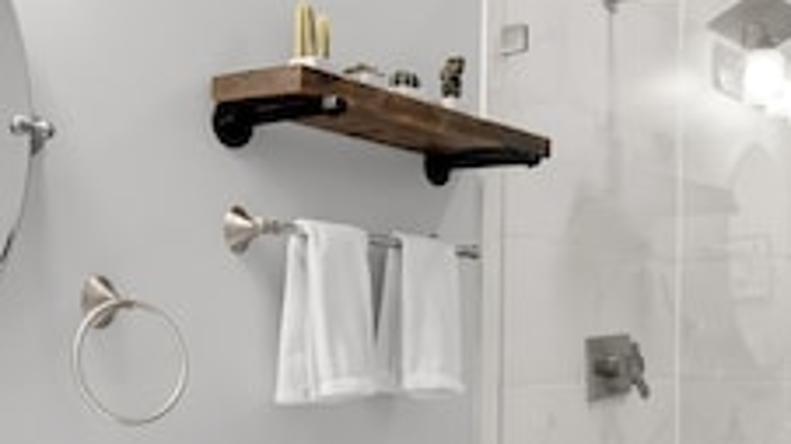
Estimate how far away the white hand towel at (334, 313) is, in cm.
152.6
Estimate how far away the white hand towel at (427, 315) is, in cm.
167.9
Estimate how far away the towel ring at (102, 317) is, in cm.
129.7
